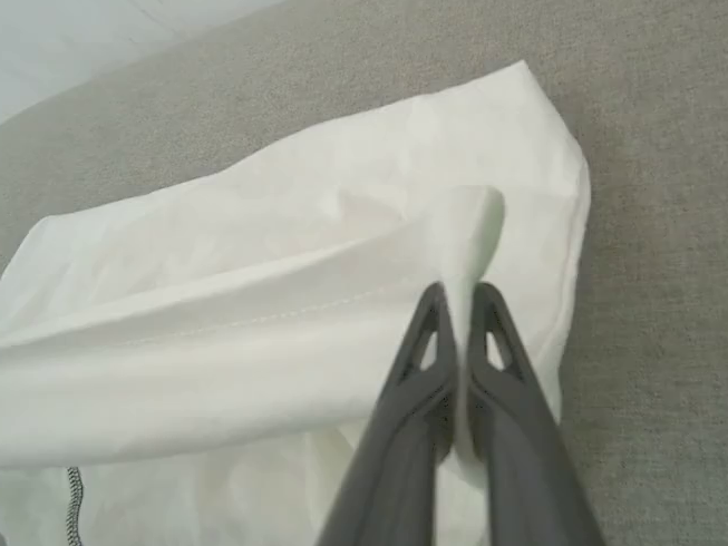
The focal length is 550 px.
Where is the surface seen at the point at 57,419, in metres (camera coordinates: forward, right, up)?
(0.210, -0.103, -0.049)

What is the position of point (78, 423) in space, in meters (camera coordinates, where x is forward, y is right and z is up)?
(0.206, -0.094, -0.050)

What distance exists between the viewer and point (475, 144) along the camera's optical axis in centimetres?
22.6

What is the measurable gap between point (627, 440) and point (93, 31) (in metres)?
0.79

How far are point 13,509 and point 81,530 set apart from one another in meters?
0.06

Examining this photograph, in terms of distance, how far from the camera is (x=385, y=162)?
0.25m

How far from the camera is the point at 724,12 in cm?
20.7

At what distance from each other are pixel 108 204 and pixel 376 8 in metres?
0.21

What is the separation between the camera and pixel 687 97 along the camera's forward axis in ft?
0.65

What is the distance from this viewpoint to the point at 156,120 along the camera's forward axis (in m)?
0.42

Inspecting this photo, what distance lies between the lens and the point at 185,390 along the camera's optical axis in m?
0.20

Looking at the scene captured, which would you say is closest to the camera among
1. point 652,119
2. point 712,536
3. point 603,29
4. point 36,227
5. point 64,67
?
point 712,536

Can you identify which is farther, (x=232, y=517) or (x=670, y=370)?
(x=232, y=517)

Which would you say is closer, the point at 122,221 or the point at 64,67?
the point at 122,221

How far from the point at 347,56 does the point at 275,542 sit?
0.858 ft

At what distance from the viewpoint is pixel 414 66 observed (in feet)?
0.97

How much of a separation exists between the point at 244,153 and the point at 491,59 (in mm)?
154

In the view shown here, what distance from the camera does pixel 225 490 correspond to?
8.92 inches

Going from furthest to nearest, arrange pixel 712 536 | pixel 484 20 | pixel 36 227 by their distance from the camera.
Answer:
pixel 36 227
pixel 484 20
pixel 712 536

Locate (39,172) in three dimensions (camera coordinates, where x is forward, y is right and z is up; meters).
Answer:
(0.484, -0.258, 0.083)

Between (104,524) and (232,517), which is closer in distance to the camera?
(232,517)

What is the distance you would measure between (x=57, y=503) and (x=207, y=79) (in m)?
0.28

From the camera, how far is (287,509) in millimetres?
209
